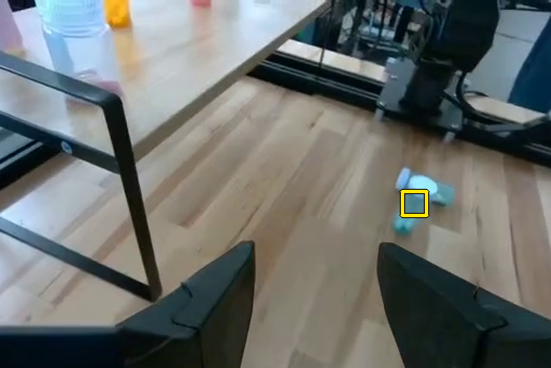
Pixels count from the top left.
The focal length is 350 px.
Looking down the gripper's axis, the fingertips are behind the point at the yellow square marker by 8.8 inches.
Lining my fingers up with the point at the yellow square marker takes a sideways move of 4.3 inches right.
